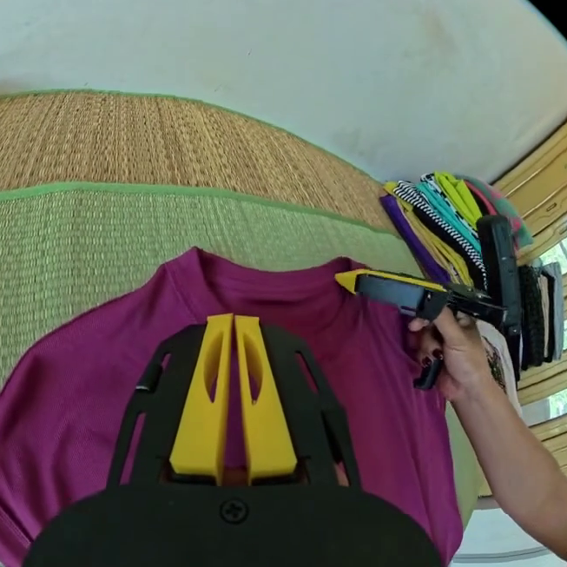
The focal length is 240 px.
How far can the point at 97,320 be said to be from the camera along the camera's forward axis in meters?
0.133

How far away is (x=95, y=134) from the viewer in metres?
0.222

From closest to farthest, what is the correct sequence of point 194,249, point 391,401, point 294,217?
point 194,249
point 391,401
point 294,217

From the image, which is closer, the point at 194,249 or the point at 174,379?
the point at 174,379

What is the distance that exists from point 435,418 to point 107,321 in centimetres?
49.5

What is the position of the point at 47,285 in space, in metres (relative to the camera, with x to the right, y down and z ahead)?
(-0.172, -0.007, 0.126)

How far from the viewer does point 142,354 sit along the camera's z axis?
145 millimetres

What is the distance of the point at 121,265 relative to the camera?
17.2 cm

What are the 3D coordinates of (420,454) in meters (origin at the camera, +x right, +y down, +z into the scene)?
(0.225, 0.242, 0.287)

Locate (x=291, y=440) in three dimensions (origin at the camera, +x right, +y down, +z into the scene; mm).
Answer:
(4, 46, 63)

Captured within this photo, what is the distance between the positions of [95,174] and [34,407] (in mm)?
232

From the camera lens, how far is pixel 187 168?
277 millimetres

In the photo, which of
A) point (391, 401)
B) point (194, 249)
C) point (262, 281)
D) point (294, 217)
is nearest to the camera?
point (194, 249)

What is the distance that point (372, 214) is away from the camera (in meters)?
0.584

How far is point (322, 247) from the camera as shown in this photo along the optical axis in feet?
1.170

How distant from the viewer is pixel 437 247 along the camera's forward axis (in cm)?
59.5

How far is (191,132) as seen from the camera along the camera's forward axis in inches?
12.75

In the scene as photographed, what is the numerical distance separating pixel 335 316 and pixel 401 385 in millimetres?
157

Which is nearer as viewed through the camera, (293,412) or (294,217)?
(293,412)

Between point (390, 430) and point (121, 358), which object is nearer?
point (121, 358)

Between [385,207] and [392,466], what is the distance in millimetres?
638

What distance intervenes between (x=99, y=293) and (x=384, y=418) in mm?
338

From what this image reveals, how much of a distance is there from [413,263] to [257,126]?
49.3 centimetres
